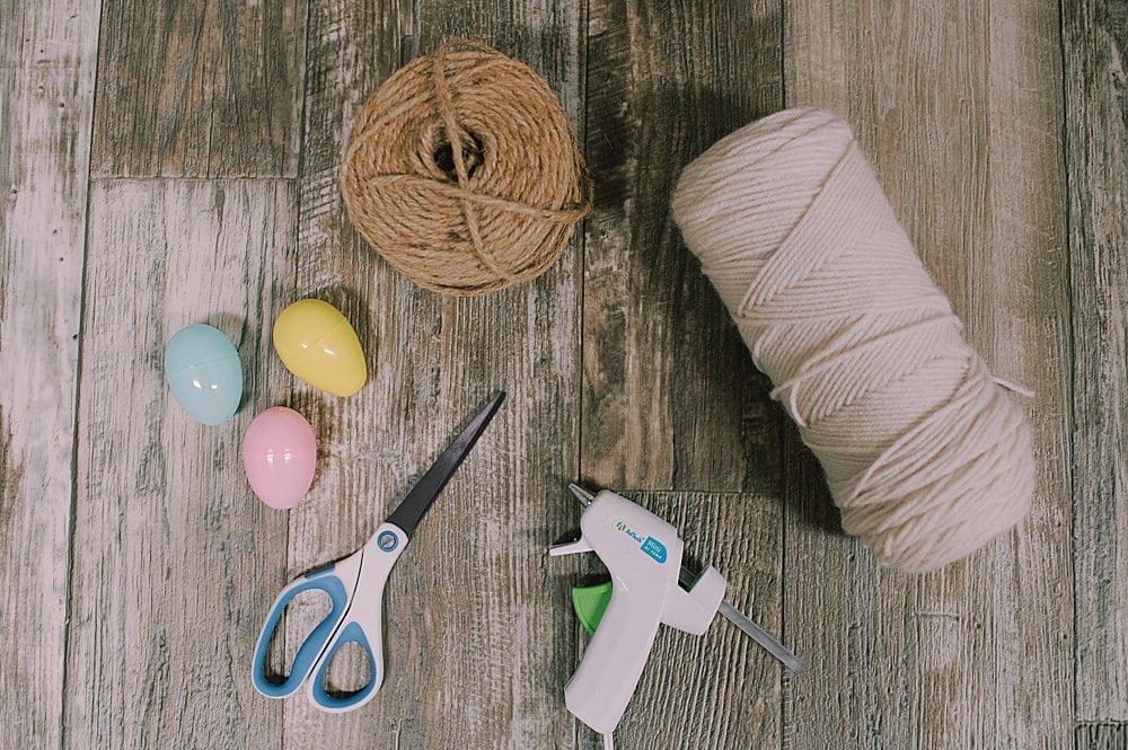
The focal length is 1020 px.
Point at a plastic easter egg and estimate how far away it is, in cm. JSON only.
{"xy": [280, 457], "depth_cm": 55.5}
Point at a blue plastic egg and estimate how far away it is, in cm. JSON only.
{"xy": [204, 373], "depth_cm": 55.9}
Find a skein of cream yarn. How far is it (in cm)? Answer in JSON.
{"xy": [856, 340], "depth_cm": 48.6}
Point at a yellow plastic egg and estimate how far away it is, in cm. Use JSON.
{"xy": [320, 347], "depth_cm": 55.2}
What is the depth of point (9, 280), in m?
0.604
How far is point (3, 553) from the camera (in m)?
0.594
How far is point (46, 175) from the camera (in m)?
0.608
